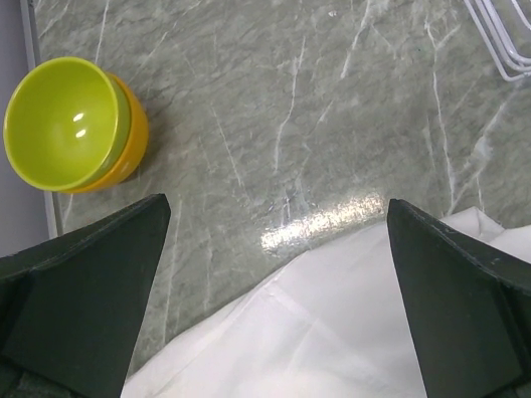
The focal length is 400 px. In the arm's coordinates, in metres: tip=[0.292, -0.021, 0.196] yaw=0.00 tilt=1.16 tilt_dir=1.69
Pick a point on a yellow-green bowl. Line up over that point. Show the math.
Yellow-green bowl: at (66, 124)
Spot straight below the gripper: (338, 237)
Offset right in the image ≈ -0.250 m
Offset up in the image ≈ 0.102 m
Image right, in the arm's axes = (cos(yaw), sin(yaw)) = (cos(0.00), sin(0.00)) = (1.000, 0.000)
Image up, in the arm's axes = (-sin(yaw), cos(yaw)) = (0.000, 1.000)
Move = offset right × image right + offset up × image up = -0.250 × (1.000, 0.000) + 0.102 × (0.000, 1.000) = (-0.250, 0.102) m
New position = tip + move = (0.292, -0.021) + (-0.250, 0.102) = (0.042, 0.081) m
Length of the move = √((-0.250)² + 0.102²) = 0.270 m
Already lined up (within 0.02 m)? 0.270 ≥ 0.02, so no
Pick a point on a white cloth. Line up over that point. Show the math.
White cloth: at (321, 330)
Spot straight below the gripper: (338, 237)
Offset right in the image ≈ -0.011 m
Offset up in the image ≈ -0.066 m
Image right, in the arm's axes = (cos(yaw), sin(yaw)) = (cos(0.00), sin(0.00)) = (1.000, 0.000)
Image up, in the arm's axes = (-sin(yaw), cos(yaw)) = (0.000, 1.000)
Move = offset right × image right + offset up × image up = -0.011 × (1.000, 0.000) + (-0.066) × (0.000, 1.000) = (-0.011, -0.066) m
New position = tip + move = (0.292, -0.021) + (-0.011, -0.066) = (0.281, -0.087) m
Length of the move = √((-0.011)² + (-0.066)²) = 0.067 m
Already lined up (within 0.02 m)? 0.067 ≥ 0.02, so no
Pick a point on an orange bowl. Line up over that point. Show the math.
Orange bowl: at (134, 151)
Spot straight below the gripper: (338, 237)
Offset right in the image ≈ -0.172 m
Offset up in the image ≈ 0.071 m
Image right, in the arm's axes = (cos(yaw), sin(yaw)) = (cos(0.00), sin(0.00)) = (1.000, 0.000)
Image up, in the arm's axes = (-sin(yaw), cos(yaw)) = (0.000, 1.000)
Move = offset right × image right + offset up × image up = -0.172 × (1.000, 0.000) + 0.071 × (0.000, 1.000) = (-0.172, 0.071) m
New position = tip + move = (0.292, -0.021) + (-0.172, 0.071) = (0.120, 0.050) m
Length of the move = √((-0.172)² + 0.071²) = 0.186 m
Already lined up (within 0.02 m)? 0.186 ≥ 0.02, so no
